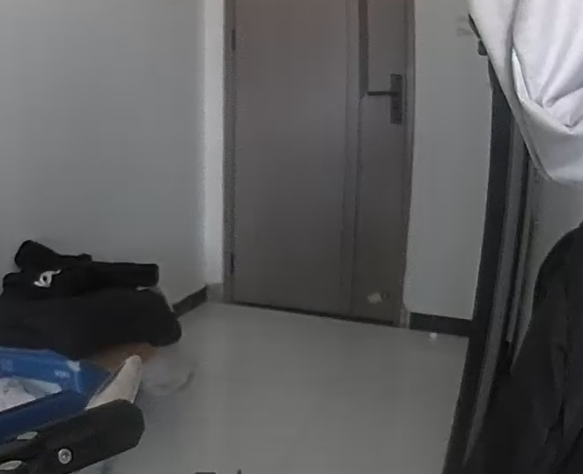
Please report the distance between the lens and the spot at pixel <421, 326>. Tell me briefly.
From the viewpoint of this photo, the spot at pixel <421, 326> is 234.7 cm away.
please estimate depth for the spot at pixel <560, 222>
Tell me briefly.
The spot at pixel <560, 222> appears at a camera distance of 79.7 cm.
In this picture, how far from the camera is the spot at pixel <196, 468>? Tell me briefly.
The spot at pixel <196, 468> lies at roughly 120.4 cm from the camera.
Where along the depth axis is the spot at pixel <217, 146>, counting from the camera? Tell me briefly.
The spot at pixel <217, 146> lies at roughly 246.3 cm from the camera.
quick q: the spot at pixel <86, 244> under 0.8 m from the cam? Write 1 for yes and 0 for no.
0
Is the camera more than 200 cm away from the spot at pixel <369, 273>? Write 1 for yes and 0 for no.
1
